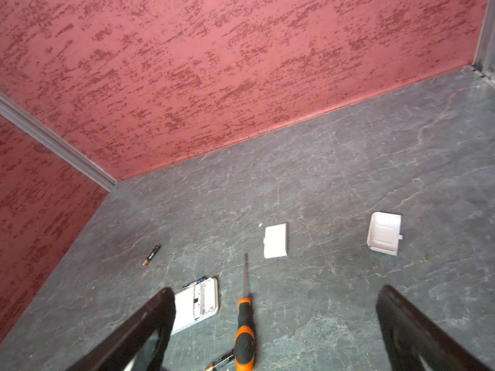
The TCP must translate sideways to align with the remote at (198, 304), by 116 millimetres left.
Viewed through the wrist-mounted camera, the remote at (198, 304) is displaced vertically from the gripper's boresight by 229 millimetres down.
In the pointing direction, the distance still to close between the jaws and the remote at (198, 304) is 153 millimetres.
